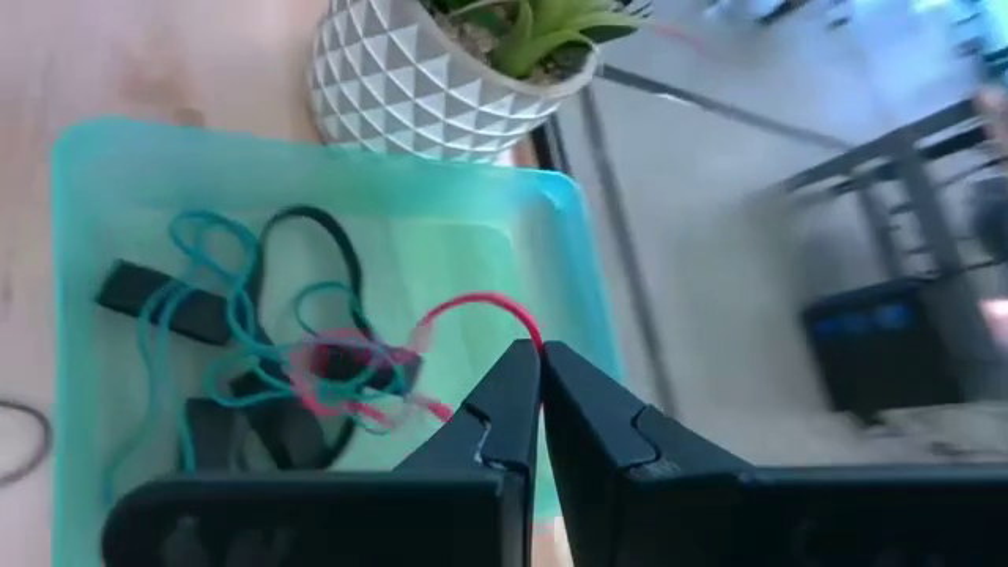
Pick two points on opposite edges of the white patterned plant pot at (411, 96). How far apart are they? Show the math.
Physical size ≈ 13.5 cm
Opposite edges: (312, 62), (559, 103)
Apparent size = √((559 - 312)² + (103 - 62)²) = 250 px
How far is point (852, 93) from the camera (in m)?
3.733
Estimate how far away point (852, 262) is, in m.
2.853
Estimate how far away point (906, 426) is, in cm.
255.6
